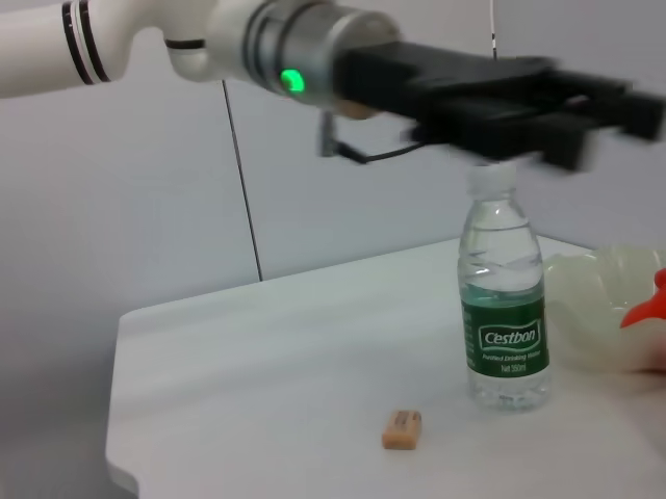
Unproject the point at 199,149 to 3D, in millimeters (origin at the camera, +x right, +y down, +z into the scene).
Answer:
(-188, -136, 844)

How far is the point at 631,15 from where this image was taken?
681mm

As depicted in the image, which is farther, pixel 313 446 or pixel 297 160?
pixel 297 160

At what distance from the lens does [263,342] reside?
2.182 feet

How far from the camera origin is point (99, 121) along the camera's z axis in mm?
800

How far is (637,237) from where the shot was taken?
748 mm

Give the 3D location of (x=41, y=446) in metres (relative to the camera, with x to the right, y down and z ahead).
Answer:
(-0.405, 0.266, 0.863)

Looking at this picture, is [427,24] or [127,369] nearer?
[127,369]

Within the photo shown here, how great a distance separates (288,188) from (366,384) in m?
0.42

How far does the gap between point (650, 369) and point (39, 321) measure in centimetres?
71.6

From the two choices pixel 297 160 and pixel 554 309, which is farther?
pixel 297 160

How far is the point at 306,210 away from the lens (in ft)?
2.98

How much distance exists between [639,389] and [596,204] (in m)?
0.39

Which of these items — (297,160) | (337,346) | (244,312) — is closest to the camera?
(337,346)

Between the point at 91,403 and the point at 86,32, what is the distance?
606 millimetres

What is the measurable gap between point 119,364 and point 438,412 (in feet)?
1.17

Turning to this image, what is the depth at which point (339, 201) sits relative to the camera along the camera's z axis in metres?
0.92

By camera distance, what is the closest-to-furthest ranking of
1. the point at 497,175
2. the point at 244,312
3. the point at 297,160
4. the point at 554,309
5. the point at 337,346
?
the point at 497,175 < the point at 554,309 < the point at 337,346 < the point at 244,312 < the point at 297,160

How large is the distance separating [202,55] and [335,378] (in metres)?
0.29

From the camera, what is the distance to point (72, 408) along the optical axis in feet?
2.83

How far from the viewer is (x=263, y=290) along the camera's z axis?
85.0 centimetres

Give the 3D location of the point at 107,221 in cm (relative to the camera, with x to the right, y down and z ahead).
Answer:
(-30.3, -3.8, 82.9)

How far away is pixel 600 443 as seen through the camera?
0.41 meters
